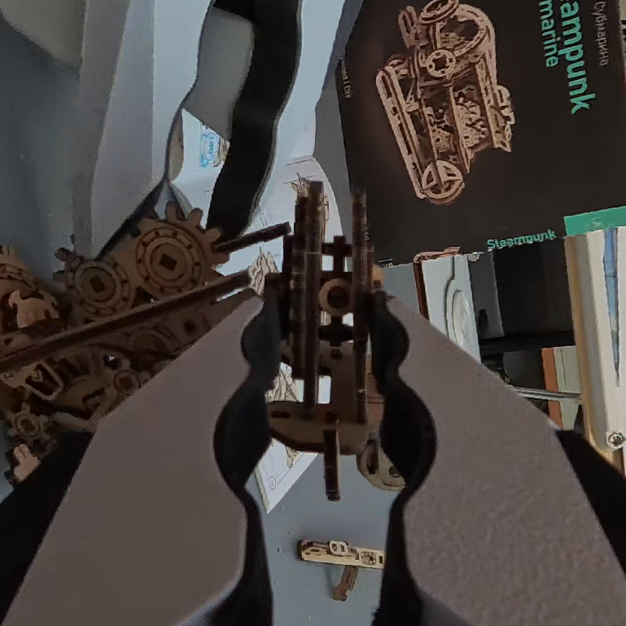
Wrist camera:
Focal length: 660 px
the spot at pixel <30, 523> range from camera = 80 millimeters
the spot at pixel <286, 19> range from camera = 192 millimeters
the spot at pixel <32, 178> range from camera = 209 millimeters
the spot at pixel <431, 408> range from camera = 98 millimeters
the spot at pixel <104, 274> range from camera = 183 millimeters
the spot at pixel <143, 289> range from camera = 180 millimeters
